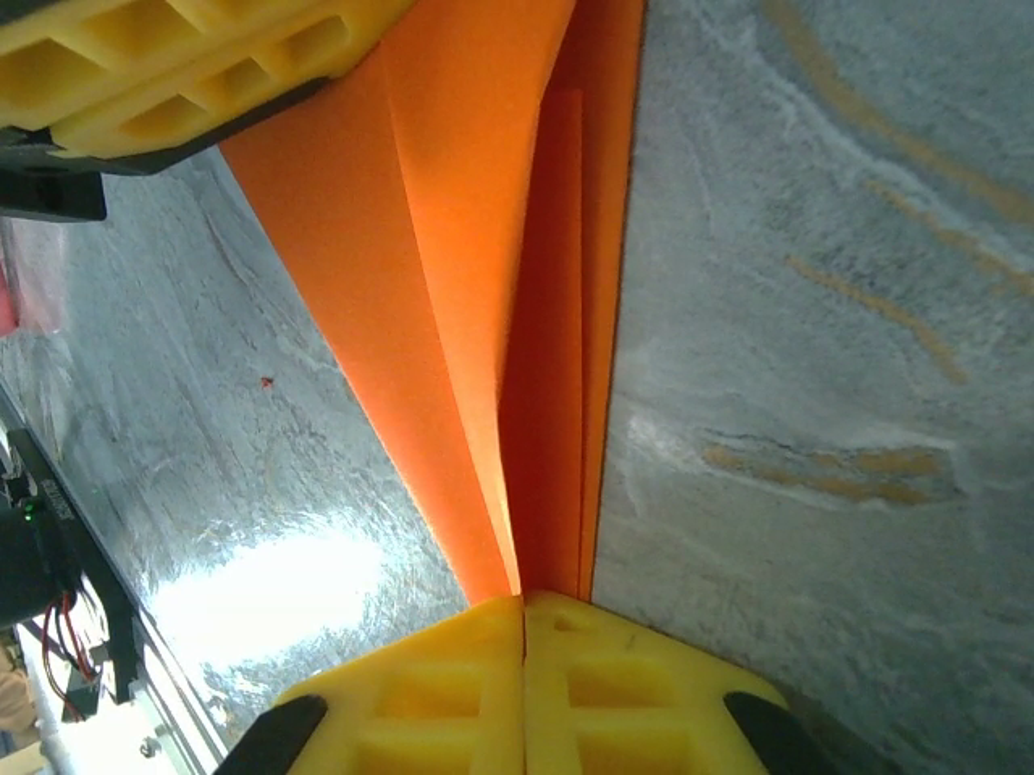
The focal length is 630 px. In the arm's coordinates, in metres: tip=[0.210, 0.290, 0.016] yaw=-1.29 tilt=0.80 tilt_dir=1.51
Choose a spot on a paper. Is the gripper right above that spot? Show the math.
Paper: at (485, 291)
Where the gripper would land: (538, 619)
Offset right in the picture ≈ -0.004 m
Offset up in the picture ≈ 0.049 m
Picture right, in the arm's axes = (cos(yaw), sin(yaw)) = (cos(-1.29), sin(-1.29)) = (0.277, -0.961)
Picture up, in the arm's axes = (-sin(yaw), cos(yaw)) = (0.961, 0.277)
Move = offset right · picture right + offset up · picture up = -0.004 · (0.277, -0.961) + 0.049 · (0.961, 0.277) = (0.046, 0.017) m
New position = tip + move = (0.210, 0.290) + (0.046, 0.017) = (0.256, 0.307) m
Length of the move = √(0.046² + 0.017²) = 0.049 m
Lined up (within 0.02 m)? 0.049 ≥ 0.02, so no
